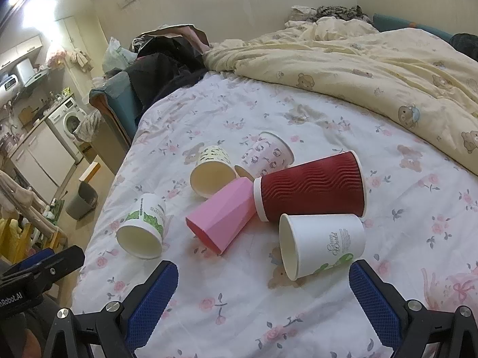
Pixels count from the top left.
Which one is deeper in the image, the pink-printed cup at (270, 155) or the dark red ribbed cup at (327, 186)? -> The pink-printed cup
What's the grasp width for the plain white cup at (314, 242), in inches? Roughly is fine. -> 2 in
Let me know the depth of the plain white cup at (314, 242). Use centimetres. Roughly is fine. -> 19 cm
